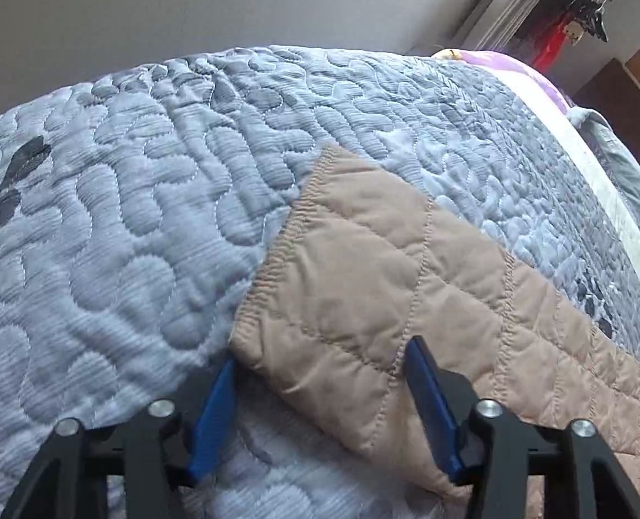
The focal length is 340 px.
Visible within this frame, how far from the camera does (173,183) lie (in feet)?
0.456

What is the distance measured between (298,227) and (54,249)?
0.105 m

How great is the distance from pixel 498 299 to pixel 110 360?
0.544 feet

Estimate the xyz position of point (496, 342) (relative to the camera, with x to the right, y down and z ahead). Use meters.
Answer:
(0.078, 0.037, 0.133)

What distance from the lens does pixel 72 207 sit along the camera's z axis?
0.118m

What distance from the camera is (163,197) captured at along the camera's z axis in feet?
0.440

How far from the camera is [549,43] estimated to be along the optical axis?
4.331 ft

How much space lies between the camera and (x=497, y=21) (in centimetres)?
116.7

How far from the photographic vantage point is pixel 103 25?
56.2 cm

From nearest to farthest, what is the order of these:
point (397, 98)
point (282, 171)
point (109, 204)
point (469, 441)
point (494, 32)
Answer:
1. point (469, 441)
2. point (109, 204)
3. point (282, 171)
4. point (397, 98)
5. point (494, 32)

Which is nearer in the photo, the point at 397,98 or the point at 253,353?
the point at 253,353

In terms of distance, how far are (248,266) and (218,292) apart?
1.7 cm

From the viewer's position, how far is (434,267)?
14.0 centimetres

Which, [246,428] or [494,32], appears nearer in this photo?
[246,428]

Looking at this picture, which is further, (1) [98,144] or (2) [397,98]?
(2) [397,98]

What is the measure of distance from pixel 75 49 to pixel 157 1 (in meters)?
0.249

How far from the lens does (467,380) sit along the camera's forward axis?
0.090 m

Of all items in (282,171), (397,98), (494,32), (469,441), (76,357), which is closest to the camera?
(469,441)

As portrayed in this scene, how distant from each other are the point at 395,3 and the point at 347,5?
0.239 metres

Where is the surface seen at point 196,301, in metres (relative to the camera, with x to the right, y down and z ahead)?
(-0.047, 0.016, 0.121)

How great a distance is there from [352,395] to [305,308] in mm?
36

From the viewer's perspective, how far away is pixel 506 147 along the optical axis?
263 millimetres

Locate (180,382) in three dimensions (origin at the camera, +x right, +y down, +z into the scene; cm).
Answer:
(-5.0, 4.3, 10.7)
